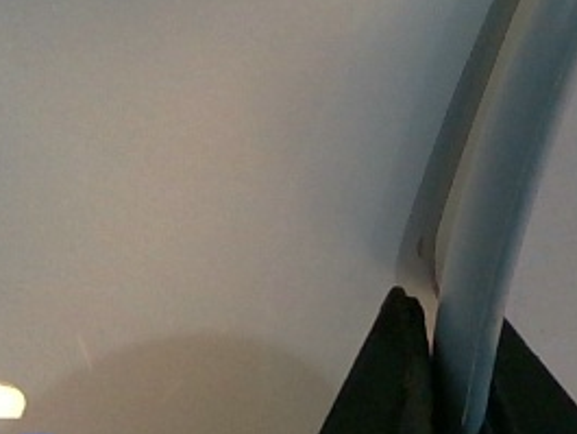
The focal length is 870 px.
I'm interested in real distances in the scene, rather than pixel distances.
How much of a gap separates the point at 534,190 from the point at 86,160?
296 mm

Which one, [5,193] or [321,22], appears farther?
[321,22]

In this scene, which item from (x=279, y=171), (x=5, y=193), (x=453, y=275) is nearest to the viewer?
(x=453, y=275)

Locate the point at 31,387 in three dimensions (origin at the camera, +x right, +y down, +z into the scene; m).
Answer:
(-0.101, 0.067, 0.362)

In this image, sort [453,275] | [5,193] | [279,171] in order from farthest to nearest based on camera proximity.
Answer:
1. [279,171]
2. [5,193]
3. [453,275]

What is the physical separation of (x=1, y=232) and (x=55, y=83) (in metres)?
0.061

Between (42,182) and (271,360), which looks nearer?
(42,182)

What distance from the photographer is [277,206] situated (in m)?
0.410

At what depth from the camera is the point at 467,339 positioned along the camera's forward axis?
0.282 ft

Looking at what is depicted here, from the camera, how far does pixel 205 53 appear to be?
381mm

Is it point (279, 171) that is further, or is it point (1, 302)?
point (279, 171)

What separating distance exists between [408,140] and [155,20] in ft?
0.486

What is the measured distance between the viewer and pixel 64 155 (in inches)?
14.00

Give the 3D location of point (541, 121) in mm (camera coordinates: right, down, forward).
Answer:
(25, -9, 84)

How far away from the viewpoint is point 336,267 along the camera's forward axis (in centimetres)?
43.2

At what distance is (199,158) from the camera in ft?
1.267

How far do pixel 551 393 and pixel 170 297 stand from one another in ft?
1.046

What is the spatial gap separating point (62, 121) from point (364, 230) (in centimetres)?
16.1

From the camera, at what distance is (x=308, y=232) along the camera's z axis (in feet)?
1.379

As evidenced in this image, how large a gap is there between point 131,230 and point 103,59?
72 mm

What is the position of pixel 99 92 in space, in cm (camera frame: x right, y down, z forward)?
(-7.7, -5.1, 35.9)

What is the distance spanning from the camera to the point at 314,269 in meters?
0.425

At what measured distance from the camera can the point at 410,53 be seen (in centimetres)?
43.9
